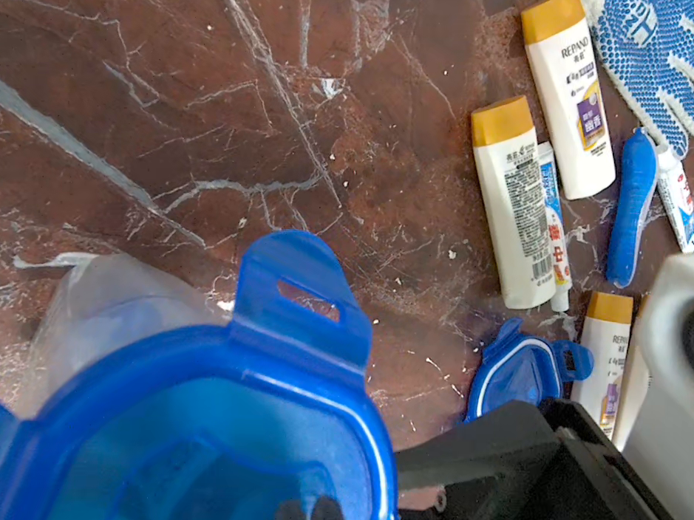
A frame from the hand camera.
Measured across, the bottle @ (554, 21) comes to 37 mm.
Between the bottle @ (554, 21) and the glove, the lens is nearest to the bottle.
Measured along its longest side, the bottle @ (554, 21) is about 118 mm.
From where the picture was taken, the toothpaste tube @ (564, 274) is about 332 mm away.
